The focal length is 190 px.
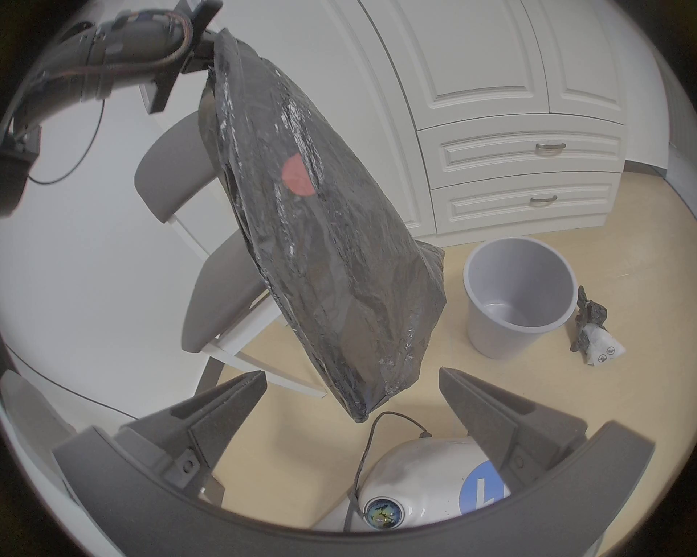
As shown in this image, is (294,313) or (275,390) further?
(275,390)

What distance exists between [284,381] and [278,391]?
28.5 cm

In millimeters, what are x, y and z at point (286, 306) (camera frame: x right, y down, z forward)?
(-38, 17, 115)

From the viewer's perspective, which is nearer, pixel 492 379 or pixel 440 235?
pixel 492 379

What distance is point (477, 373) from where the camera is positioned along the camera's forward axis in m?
0.40

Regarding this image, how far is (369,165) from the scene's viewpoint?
50.3cm

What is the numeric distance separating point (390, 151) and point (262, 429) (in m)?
0.99

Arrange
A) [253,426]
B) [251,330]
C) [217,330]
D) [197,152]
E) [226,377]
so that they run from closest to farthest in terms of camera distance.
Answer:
[217,330]
[251,330]
[197,152]
[253,426]
[226,377]

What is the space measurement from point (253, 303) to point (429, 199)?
1.879 ft

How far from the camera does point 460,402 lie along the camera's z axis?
0.227ft

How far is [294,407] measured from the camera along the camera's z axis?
0.54m

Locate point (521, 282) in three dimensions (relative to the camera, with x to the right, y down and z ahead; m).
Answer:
(0.440, 0.009, 0.372)

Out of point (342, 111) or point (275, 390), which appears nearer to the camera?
point (342, 111)

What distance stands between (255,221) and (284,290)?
0.05 metres

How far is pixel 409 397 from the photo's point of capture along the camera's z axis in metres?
0.44

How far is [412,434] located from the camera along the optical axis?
1.219 ft

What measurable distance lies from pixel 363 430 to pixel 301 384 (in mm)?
214

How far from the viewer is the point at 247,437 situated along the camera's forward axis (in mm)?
518

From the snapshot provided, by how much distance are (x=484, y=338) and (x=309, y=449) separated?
566 millimetres

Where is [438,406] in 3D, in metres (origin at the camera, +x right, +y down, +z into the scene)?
(0.229, 0.320, 0.389)

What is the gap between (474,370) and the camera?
40.1 centimetres

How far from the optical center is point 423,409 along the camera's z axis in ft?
1.31

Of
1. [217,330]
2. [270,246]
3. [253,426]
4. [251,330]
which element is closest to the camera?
[270,246]
